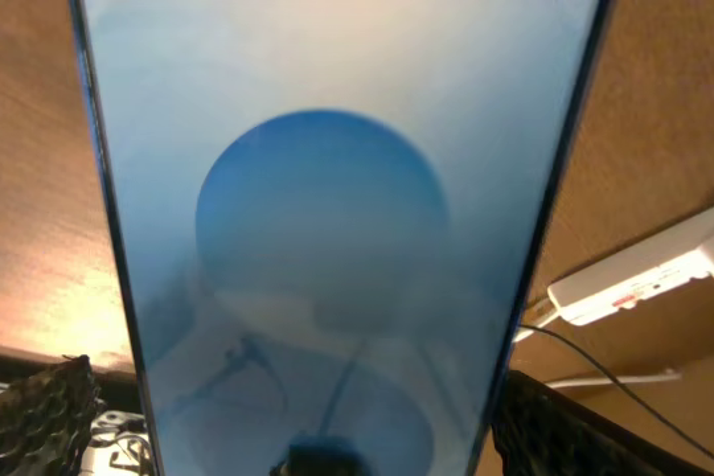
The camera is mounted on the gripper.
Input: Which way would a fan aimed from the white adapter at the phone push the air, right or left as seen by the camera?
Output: left
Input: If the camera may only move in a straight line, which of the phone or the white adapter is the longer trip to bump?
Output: the white adapter
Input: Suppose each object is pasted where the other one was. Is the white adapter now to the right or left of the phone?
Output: left
